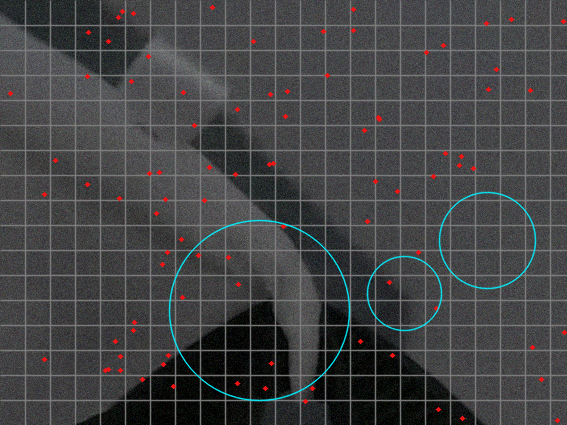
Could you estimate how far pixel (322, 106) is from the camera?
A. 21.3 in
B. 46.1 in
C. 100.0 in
A.
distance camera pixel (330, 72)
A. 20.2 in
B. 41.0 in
A.
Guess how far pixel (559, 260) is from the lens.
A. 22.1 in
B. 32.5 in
A.
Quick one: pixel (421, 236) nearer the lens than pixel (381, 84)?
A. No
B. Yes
A.
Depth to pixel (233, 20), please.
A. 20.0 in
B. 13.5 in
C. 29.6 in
A.
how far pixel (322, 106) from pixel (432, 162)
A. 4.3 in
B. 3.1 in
A.
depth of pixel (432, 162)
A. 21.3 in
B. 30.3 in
A.
